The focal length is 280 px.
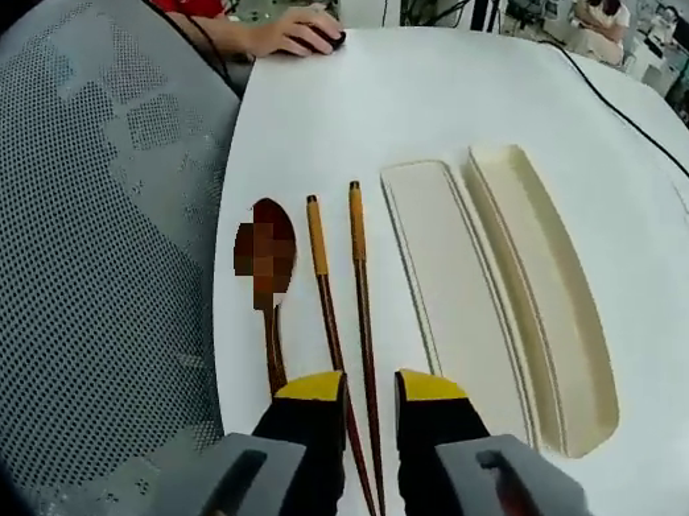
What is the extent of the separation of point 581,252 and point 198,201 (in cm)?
32.3

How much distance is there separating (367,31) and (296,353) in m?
0.472

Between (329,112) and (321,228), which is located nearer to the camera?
(321,228)

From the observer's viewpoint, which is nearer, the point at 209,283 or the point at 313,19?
the point at 209,283

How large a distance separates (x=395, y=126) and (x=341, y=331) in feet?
0.604

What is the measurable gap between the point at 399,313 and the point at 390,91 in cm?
23.1

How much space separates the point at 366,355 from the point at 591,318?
148 mm

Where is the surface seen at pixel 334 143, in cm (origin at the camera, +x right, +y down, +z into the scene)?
(-1.0, -9.9, 22.8)

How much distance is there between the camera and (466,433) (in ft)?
0.203

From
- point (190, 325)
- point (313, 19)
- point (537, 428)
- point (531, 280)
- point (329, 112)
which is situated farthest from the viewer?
point (313, 19)

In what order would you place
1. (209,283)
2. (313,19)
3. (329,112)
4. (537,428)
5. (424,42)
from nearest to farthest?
(537,428), (209,283), (329,112), (313,19), (424,42)

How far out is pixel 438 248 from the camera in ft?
0.585

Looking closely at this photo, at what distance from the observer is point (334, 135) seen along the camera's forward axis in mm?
233

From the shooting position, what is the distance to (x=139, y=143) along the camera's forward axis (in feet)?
0.519

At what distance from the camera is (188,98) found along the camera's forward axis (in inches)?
8.20

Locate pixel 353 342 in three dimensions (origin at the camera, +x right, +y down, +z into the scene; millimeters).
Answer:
(5, 50, 160)

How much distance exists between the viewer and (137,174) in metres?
0.159

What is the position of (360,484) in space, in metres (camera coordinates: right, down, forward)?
(0.006, 0.132, 0.122)

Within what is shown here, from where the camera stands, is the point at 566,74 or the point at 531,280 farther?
the point at 566,74

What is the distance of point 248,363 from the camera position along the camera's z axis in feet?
0.522

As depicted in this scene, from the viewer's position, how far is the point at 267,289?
0.169 meters

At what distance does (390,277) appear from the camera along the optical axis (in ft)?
0.570

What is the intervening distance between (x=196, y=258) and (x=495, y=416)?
0.790 feet
